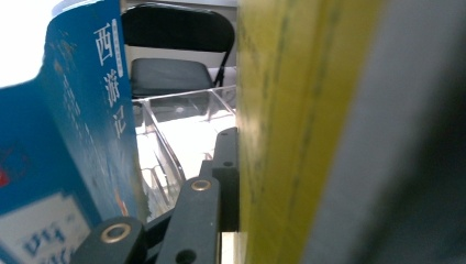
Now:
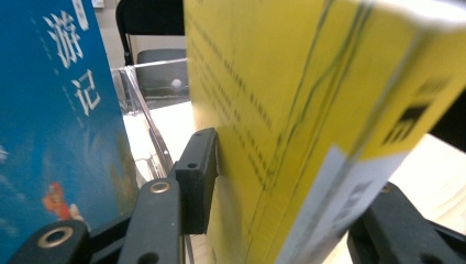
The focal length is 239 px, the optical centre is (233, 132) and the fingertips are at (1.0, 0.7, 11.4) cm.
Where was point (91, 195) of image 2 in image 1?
[125, 195]
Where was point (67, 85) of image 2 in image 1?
[111, 119]
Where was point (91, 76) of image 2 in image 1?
[122, 109]
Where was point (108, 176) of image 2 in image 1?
[129, 182]
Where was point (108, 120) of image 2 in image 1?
[128, 140]
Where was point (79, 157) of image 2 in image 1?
[118, 169]
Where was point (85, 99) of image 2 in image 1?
[118, 126]
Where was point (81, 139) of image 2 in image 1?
[117, 155]
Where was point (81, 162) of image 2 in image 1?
[119, 172]
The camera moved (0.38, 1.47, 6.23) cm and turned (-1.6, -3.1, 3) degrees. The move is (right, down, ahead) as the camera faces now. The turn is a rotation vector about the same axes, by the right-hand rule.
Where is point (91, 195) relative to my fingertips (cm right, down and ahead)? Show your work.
Match in image 1: (125, 195)
Lens distortion: small
Without the rotation = (125, 195) rotated by (1.6, 3.1, -3) degrees = (144, 192)
Disparity in x = 144 - 91 = 53 px
Pixels from centre = 144 - 233 = -89 px
Depth = (focal length * move right - pixels from centre * move ahead) / disparity = (239 * 0.38 - (-89) * 6.23) / 53 = (90.82 - (-554.47)) / 53 = 645.29 / 53 = 12.2 cm
Right of the camera = (x - centre x) * depth / focal length = (91 - 233) * 12.2 / 239 = -7.2 cm
Down from the camera = (y - centre y) * depth / focal length = (195 - 132) * 12.2 / 239 = 3.2 cm
From the fingertips = (right, down, depth) - fingertips = (-7.2, 3.2, 12.2) - (1.0, 0.7, 11.4) = (-8.2, 2.5, 0.8) cm
Is that point where the fingertips would close? no
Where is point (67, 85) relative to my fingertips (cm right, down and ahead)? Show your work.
Match in image 1: (111, 119)
Lens distortion: small
Without the rotation = (111, 119) rotated by (1.6, 3.1, -3) degrees = (126, 119)
Disparity in x = 126 - 67 = 59 px
Pixels from centre = 126 - 233 = -107 px
Depth = (focal length * move right - pixels from centre * move ahead) / disparity = (239 * 0.38 - (-107) * 6.23) / 59 = (90.82 - (-666.61)) / 59 = 757.43 / 59 = 12.8 cm
Right of the camera = (x - centre x) * depth / focal length = (67 - 233) * 12.8 / 239 = -8.9 cm
Down from the camera = (y - centre y) * depth / focal length = (85 - 132) * 12.8 / 239 = -2.5 cm
From the fingertips = (right, down, depth) - fingertips = (-8.9, -2.5, 12.8) - (1.0, 0.7, 11.4) = (-9.9, -3.2, 1.4) cm
Is that point where the fingertips would close? no
